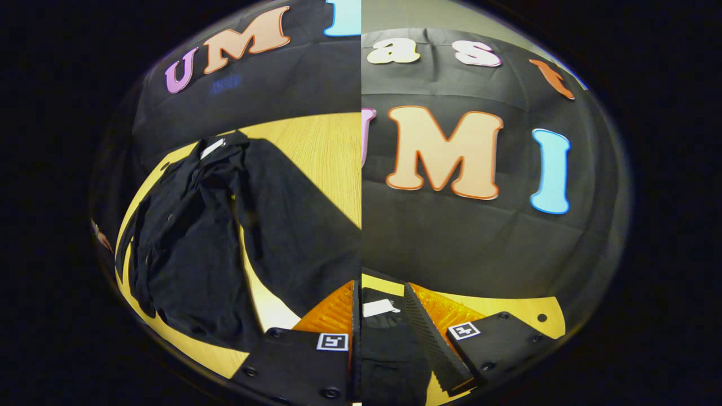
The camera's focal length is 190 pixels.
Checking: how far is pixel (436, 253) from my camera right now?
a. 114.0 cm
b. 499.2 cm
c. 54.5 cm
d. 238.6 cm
c.
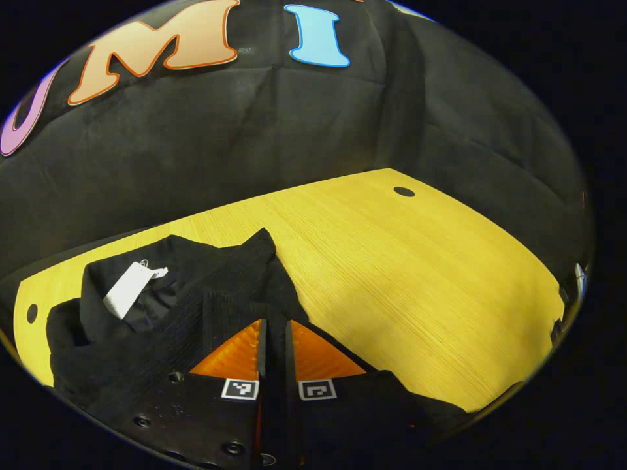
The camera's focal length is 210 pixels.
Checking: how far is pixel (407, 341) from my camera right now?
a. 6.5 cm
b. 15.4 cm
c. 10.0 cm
b.
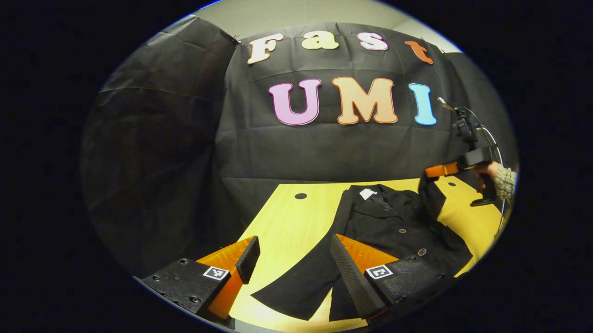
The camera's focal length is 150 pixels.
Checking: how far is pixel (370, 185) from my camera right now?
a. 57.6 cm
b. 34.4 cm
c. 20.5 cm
a.
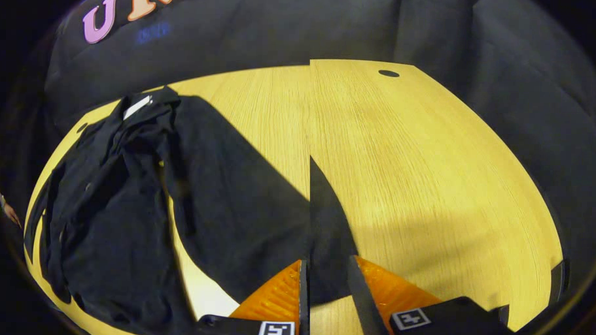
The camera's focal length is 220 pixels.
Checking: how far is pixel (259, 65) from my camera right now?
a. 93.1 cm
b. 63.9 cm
b.
